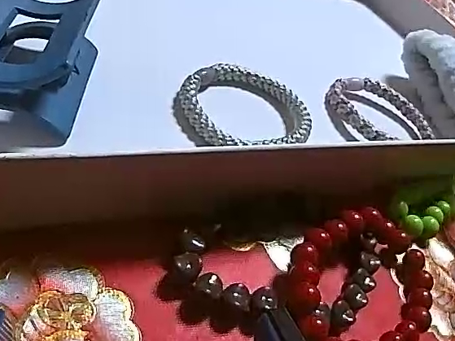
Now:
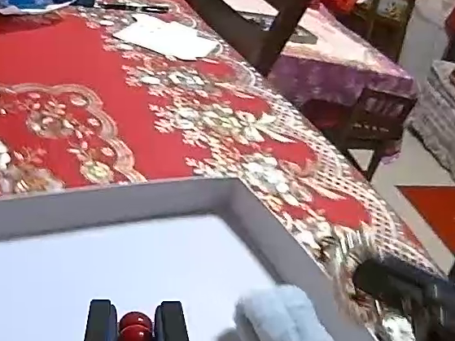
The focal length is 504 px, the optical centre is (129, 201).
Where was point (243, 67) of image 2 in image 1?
out of view
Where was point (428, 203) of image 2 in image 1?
out of view
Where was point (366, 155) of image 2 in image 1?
hidden
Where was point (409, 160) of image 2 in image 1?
out of view
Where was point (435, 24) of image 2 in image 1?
out of view
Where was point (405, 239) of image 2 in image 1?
out of view
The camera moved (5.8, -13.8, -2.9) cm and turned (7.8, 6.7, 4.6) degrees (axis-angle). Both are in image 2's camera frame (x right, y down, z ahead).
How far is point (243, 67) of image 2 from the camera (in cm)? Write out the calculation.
In image 1: out of view, so can't triangulate
Depth by eye ≈ 72.7 cm
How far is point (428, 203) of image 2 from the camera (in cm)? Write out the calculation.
In image 1: out of view, so can't triangulate
Depth by eye ≈ 209.3 cm
